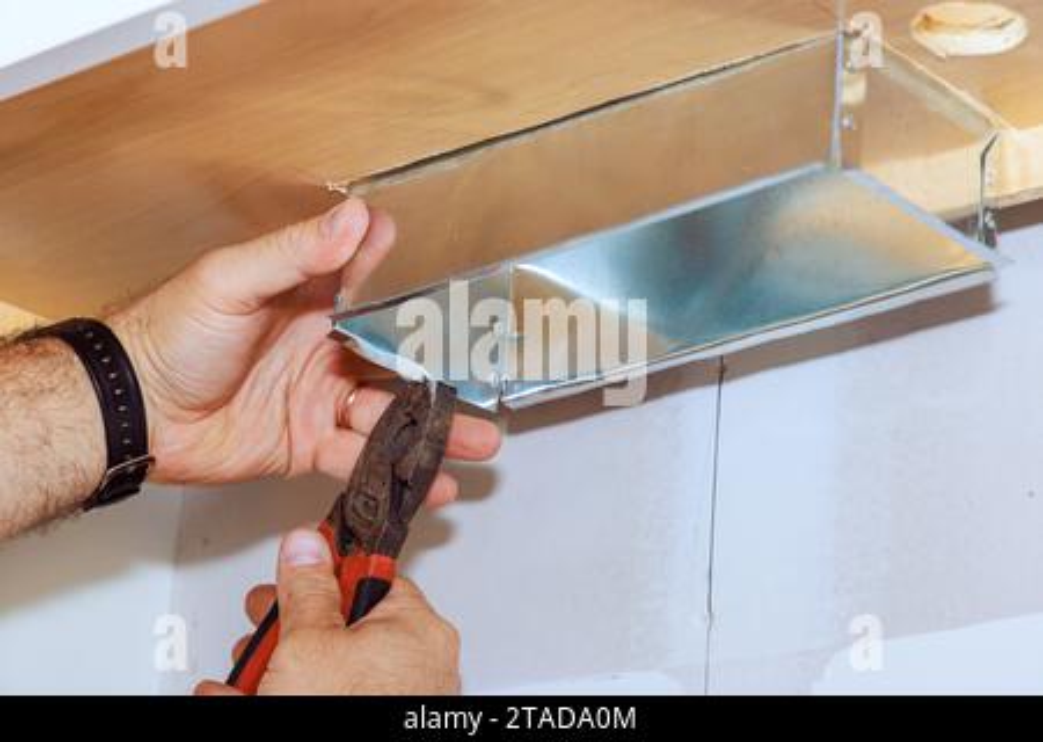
The surface at x=810, y=128 — depth?
(A) 1.3 m (B) 0.6 m (C) 5.6 m (D) 2.7 m
A
What distance is the pliers from the camera at?
(A) 1.0 m (B) 3.0 m (C) 1.4 m (D) 2.1 m
C
Estimate how far the pliers at x=372, y=513 lies from the surface at x=810, y=128 in the physical scene. In meters, please. A rough figure will do.
0.3 m
i need the depth for the surface at x=800, y=56
(A) 1.3 m (B) 0.9 m
A
